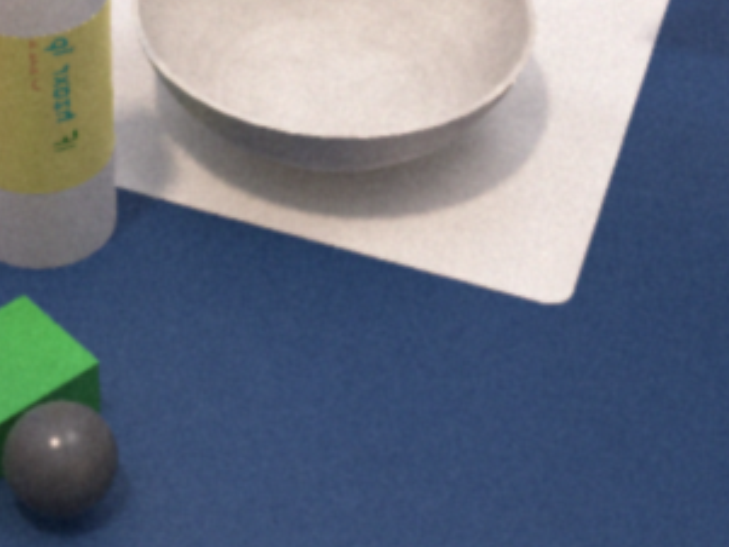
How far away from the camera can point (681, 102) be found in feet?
2.714

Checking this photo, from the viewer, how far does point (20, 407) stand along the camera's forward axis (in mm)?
633

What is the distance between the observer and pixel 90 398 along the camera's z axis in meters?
0.660

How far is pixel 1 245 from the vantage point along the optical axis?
2.349ft

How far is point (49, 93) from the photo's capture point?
2.168 feet
